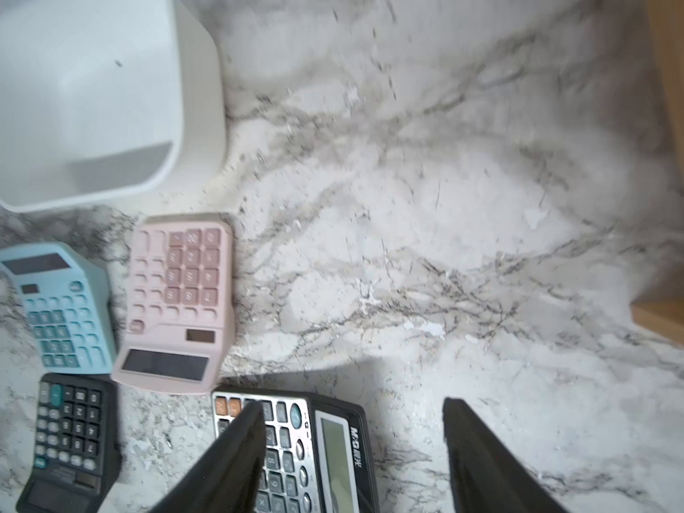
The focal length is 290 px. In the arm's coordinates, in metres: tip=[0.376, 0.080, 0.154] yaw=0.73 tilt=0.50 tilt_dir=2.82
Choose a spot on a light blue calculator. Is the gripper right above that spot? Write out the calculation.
Light blue calculator: at (61, 285)
Spot straight below the gripper: (397, 315)
Gap right in the image ≈ -0.358 m
Gap up in the image ≈ 0.011 m
Image right, in the arm's axes = (cos(yaw), sin(yaw)) = (cos(0.73), sin(0.73)) = (0.745, 0.667)
Image up, in the arm's axes = (-sin(yaw), cos(yaw)) = (-0.667, 0.745)
Move = gap right × image right + gap up × image up = -0.358 × (0.745, 0.667) + 0.011 × (-0.667, 0.745) = (-0.274, -0.231) m
Target = tip + move = (0.376, 0.080) + (-0.274, -0.231) = (0.102, -0.151) m
Length of the move = √((-0.274)² + (-0.231)²) = 0.358 m
Lined up (within 0.02 m)? 0.358 ≥ 0.02, so no
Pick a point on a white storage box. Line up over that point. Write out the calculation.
White storage box: at (98, 92)
Spot straight below the gripper: (397, 315)
Gap right in the image ≈ -0.320 m
Gap up in the image ≈ 0.205 m
Image right, in the arm's axes = (cos(yaw), sin(yaw)) = (cos(0.73), sin(0.73)) = (0.745, 0.667)
Image up, in the arm's axes = (-sin(yaw), cos(yaw)) = (-0.667, 0.745)
Move = gap right × image right + gap up × image up = -0.320 × (0.745, 0.667) + 0.205 × (-0.667, 0.745) = (-0.375, -0.061) m
Target = tip + move = (0.376, 0.080) + (-0.375, -0.061) = (0.001, 0.019) m
Length of the move = √((-0.375)² + (-0.061)²) = 0.380 m
Already lined up (within 0.02 m)? 0.380 ≥ 0.02, so no
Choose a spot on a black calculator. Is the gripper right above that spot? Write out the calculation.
Black calculator: at (76, 469)
Spot straight below the gripper: (397, 315)
Gap right in the image ≈ -0.357 m
Gap up in the image ≈ -0.186 m
Image right, in the arm's axes = (cos(yaw), sin(yaw)) = (cos(0.73), sin(0.73)) = (0.745, 0.667)
Image up, in the arm's axes = (-sin(yaw), cos(yaw)) = (-0.667, 0.745)
Move = gap right × image right + gap up × image up = -0.357 × (0.745, 0.667) + (-0.186) × (-0.667, 0.745) = (-0.142, -0.377) m
Target = tip + move = (0.376, 0.080) + (-0.142, -0.377) = (0.234, -0.297) m
Length of the move = √((-0.142)² + (-0.377)²) = 0.403 m
Lined up (within 0.02 m)? 0.403 ≥ 0.02, so no
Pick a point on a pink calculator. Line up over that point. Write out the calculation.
Pink calculator: at (179, 338)
Spot straight below the gripper: (397, 315)
Gap right in the image ≈ -0.198 m
Gap up in the image ≈ -0.029 m
Image right, in the arm's axes = (cos(yaw), sin(yaw)) = (cos(0.73), sin(0.73)) = (0.745, 0.667)
Image up, in the arm's axes = (-sin(yaw), cos(yaw)) = (-0.667, 0.745)
Move = gap right × image right + gap up × image up = -0.198 × (0.745, 0.667) + (-0.029) × (-0.667, 0.745) = (-0.128, -0.154) m
Target = tip + move = (0.376, 0.080) + (-0.128, -0.154) = (0.248, -0.074) m
Length of the move = √((-0.128)² + (-0.154)²) = 0.200 m
Already lined up (within 0.02 m)? 0.200 ≥ 0.02, so no
